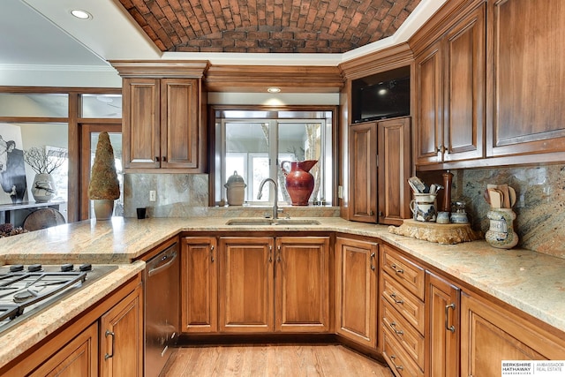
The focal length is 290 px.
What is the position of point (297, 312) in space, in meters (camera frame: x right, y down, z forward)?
(0.12, 1.02, 2.37)

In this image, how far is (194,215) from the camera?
2.97 meters

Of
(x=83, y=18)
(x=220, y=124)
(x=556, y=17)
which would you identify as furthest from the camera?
(x=220, y=124)

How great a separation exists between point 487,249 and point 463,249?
0.43 ft

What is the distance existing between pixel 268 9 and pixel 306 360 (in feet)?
9.33

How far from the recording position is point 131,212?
2.96m

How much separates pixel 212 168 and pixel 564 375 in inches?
110

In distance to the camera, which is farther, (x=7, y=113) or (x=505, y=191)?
(x=7, y=113)

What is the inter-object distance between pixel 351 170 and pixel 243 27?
5.43 ft

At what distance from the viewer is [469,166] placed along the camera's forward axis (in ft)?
5.37

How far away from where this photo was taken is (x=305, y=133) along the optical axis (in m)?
3.28

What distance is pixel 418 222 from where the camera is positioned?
1.91 meters

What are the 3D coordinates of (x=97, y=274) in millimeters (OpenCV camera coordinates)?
(-813, 376, 1264)

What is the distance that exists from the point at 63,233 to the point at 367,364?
2369 mm

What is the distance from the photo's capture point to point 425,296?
1.53 m

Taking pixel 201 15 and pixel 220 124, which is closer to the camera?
pixel 201 15

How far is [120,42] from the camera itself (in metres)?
2.28

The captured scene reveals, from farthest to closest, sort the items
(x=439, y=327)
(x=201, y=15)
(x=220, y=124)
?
(x=220, y=124) → (x=201, y=15) → (x=439, y=327)

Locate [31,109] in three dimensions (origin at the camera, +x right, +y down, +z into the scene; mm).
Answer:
(-3087, -977, 3535)

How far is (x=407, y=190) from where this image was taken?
228 centimetres

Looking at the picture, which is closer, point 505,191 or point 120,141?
point 505,191

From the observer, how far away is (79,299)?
3.28 feet

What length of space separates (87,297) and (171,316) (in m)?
1.22
